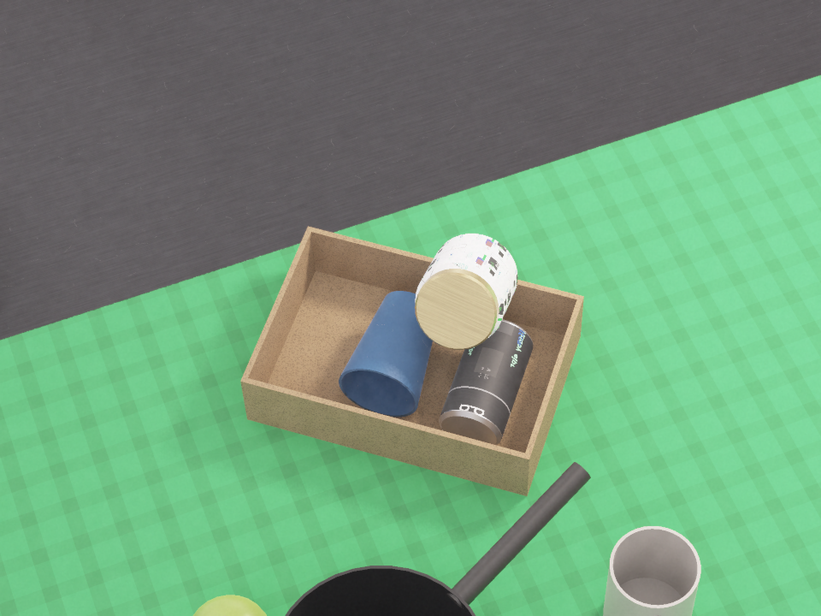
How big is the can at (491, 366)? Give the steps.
Real size ≈ 12.7 cm
Opposite edges: (467, 436), (507, 320)
Size in pixels = sqrt((507 - 467)^2 + (436 - 320)^2) = 123 px
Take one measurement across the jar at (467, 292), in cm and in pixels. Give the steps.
Real size ≈ 8.7 cm
Opposite edges: (426, 272), (505, 311)
Size in pixels = sqrt((505 - 426)^2 + (311 - 272)^2) = 88 px
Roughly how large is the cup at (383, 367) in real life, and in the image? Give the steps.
Real size ≈ 12.8 cm
Opposite edges: (373, 412), (403, 291)
Size in pixels = sqrt((403 - 373)^2 + (412 - 291)^2) = 125 px
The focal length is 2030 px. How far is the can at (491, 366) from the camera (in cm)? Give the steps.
Distance = focal length * real size / size in pixels = 2030 * 12.7 / 123 = 209.6 cm
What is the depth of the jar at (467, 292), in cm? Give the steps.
Distance = focal length * real size / size in pixels = 2030 * 8.7 / 88 = 200.7 cm
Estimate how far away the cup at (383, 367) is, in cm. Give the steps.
Distance = focal length * real size / size in pixels = 2030 * 12.8 / 125 = 207.9 cm
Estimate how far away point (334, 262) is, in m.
2.159
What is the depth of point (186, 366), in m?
2.125
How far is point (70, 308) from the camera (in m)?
3.283
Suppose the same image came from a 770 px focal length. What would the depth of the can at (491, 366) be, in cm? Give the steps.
Distance = focal length * real size / size in pixels = 770 * 12.7 / 123 = 79.5 cm
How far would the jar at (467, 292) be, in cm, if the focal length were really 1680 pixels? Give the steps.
Distance = focal length * real size / size in pixels = 1680 * 8.7 / 88 = 166.1 cm
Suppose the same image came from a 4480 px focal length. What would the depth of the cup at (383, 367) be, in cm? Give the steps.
Distance = focal length * real size / size in pixels = 4480 * 12.8 / 125 = 458.8 cm
